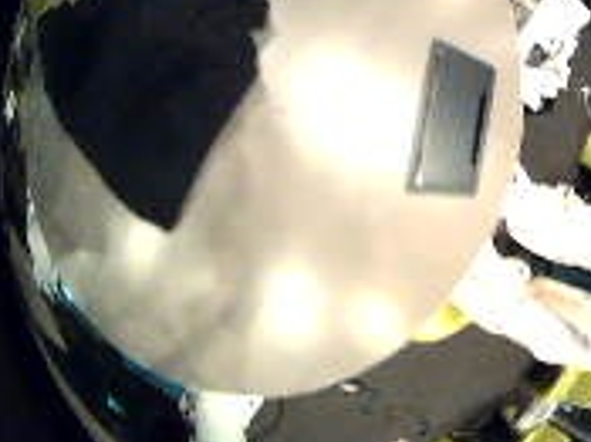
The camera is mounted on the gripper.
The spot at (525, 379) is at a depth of 179.4 cm.
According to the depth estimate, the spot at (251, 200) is 32.6 cm from the camera.
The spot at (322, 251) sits 35.1 cm from the camera.
